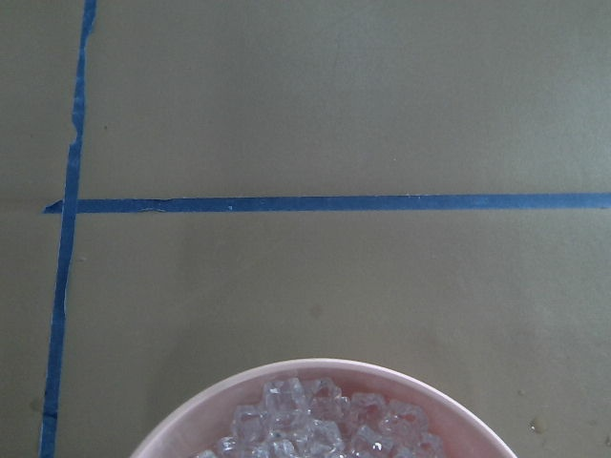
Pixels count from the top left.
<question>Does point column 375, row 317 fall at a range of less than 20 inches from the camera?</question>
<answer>yes</answer>
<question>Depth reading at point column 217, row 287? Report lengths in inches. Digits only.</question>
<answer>12</answer>
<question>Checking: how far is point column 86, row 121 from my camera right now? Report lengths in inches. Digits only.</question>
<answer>13</answer>
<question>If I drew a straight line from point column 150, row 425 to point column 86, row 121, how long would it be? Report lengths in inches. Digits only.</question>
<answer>9</answer>
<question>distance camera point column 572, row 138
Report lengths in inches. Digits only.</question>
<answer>12</answer>
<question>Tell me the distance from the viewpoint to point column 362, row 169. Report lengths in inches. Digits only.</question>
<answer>12</answer>
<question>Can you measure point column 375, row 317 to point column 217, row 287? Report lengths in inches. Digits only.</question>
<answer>4</answer>
